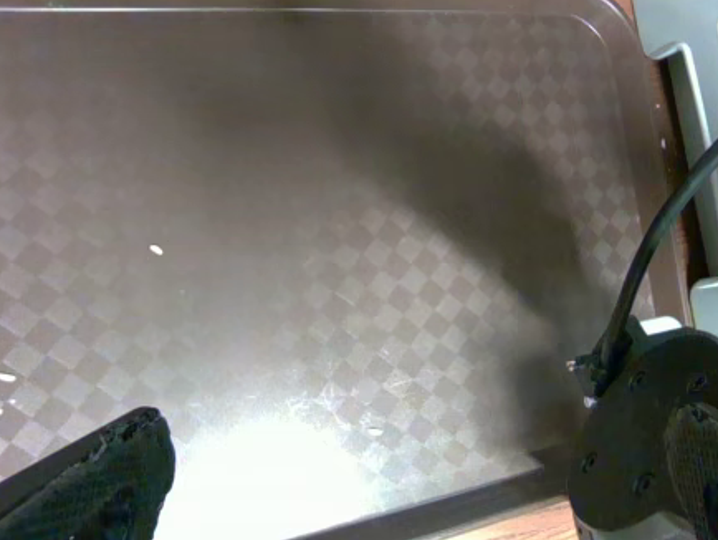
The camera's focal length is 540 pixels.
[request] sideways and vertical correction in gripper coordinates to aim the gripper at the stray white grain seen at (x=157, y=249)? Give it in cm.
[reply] Left 12.4 cm, down 4.4 cm.
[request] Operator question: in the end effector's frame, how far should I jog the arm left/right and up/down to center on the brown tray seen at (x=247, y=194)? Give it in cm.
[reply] Left 8.5 cm, down 2.5 cm.
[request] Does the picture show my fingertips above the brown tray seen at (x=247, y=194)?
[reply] No.
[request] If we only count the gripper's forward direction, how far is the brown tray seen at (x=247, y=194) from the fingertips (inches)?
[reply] 7.3 in.
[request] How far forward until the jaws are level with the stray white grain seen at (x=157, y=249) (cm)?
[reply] 15.9 cm.
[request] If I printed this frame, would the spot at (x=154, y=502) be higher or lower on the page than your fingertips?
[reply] Lower.
